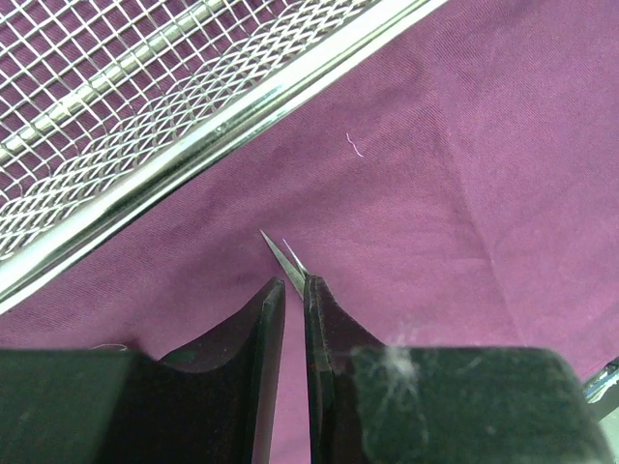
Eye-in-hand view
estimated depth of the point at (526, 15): 14.5 centimeters
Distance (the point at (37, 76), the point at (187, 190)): 5.1 centimeters
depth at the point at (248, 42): 10.8 centimeters
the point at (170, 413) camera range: 4.3 centimeters
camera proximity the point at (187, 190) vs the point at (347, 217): the point at (187, 190)
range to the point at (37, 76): 10.3 centimeters
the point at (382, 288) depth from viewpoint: 18.3 centimeters
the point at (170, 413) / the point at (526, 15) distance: 17.7 centimeters
